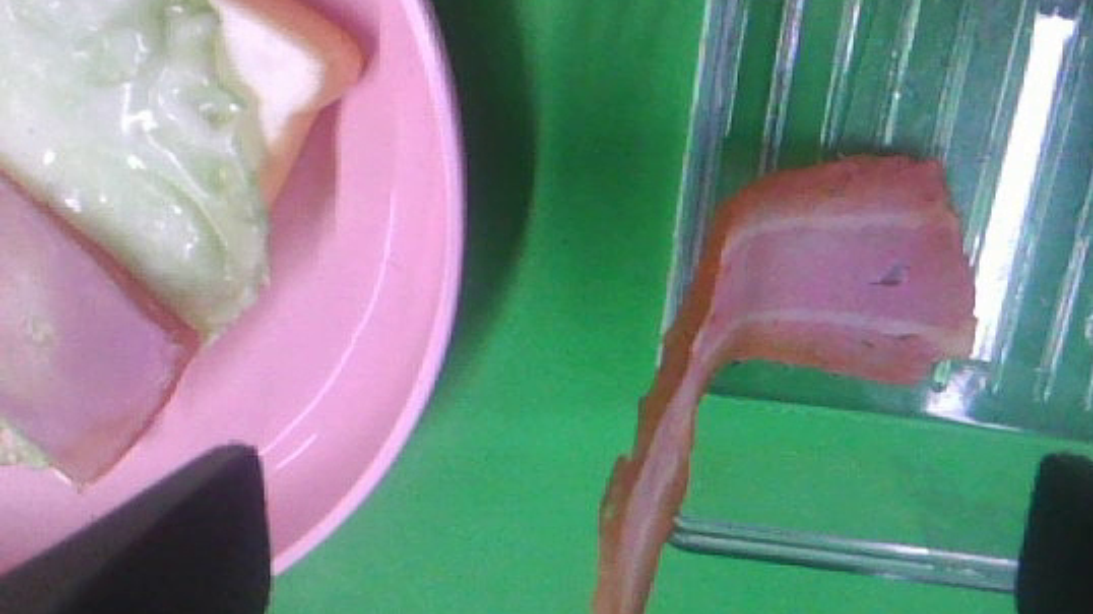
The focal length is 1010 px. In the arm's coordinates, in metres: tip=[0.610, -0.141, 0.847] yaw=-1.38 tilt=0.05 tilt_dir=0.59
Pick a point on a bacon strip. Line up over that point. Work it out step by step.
Bacon strip: pixel (833, 267)
Going straight down, the gripper lands at: (652, 511)
Gap right in the picture ~ 0.035 m
Gap up in the picture ~ 0.004 m
Picture right, in the arm's axes = (cos(yaw), sin(yaw)) = (cos(-1.38), sin(-1.38)) = (0.190, -0.982)
Picture up, in the arm's axes = (-sin(yaw), cos(yaw)) = (0.982, 0.190)
Move = gap right * picture right + gap up * picture up = 0.035 * (0.190, -0.982) + 0.004 * (0.982, 0.190) = (0.011, -0.034) m
New position = tip + move = (0.610, -0.141) + (0.011, -0.034) = (0.621, -0.175) m
Length of the move = sqrt(0.011**2 + (-0.034)**2) = 0.036 m
Lined up before moving (within 0.02 m)? 0.036 >= 0.02, so no
